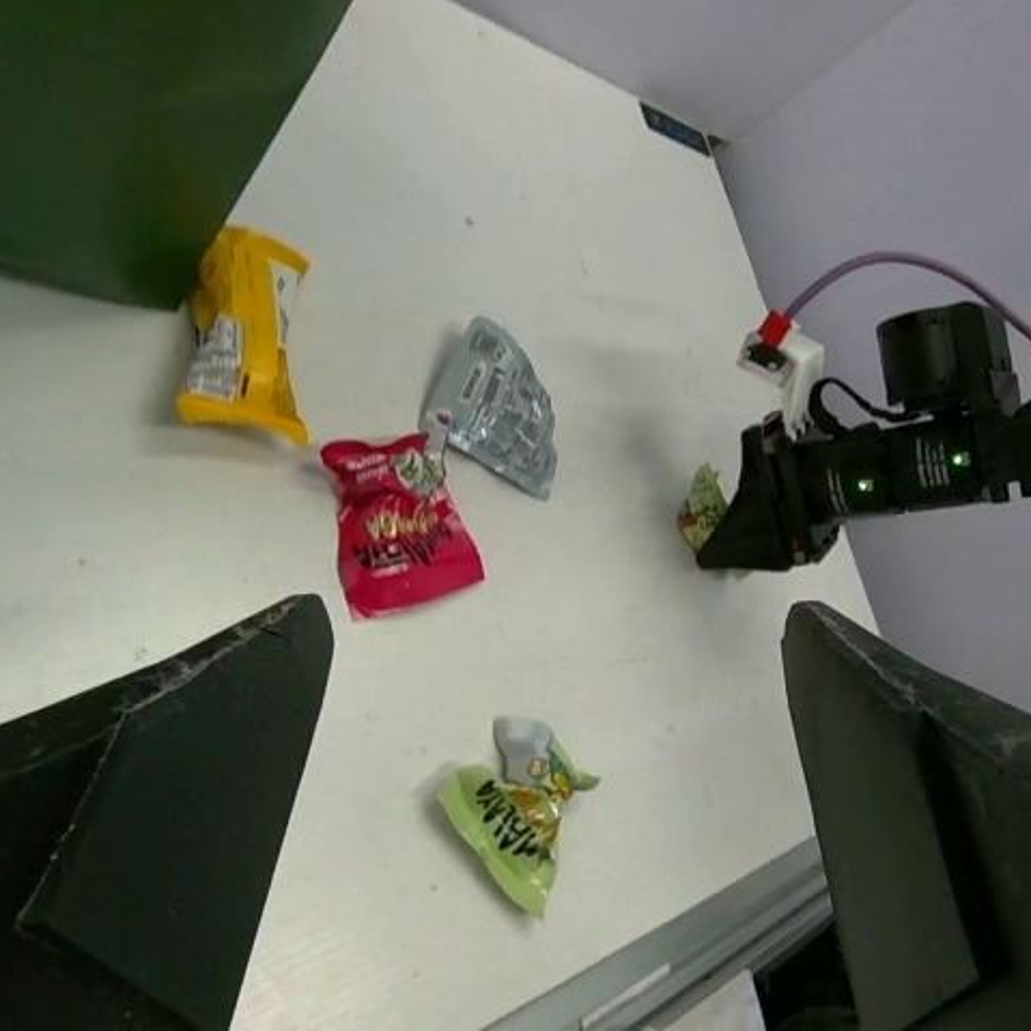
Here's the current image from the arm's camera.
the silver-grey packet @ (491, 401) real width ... 7.7 cm
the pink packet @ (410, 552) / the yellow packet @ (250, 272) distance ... 16.4 cm
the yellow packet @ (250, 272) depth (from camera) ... 42.7 cm
